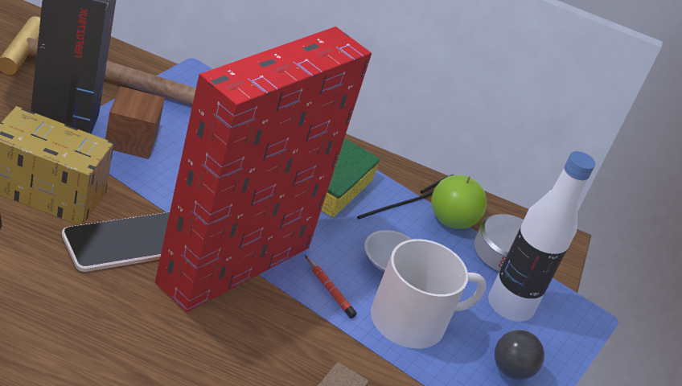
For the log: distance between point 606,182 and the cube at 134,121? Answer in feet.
5.7
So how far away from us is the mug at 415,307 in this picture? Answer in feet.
4.2
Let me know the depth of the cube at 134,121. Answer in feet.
4.6
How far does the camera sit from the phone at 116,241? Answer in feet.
4.3
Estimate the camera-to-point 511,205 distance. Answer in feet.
5.1
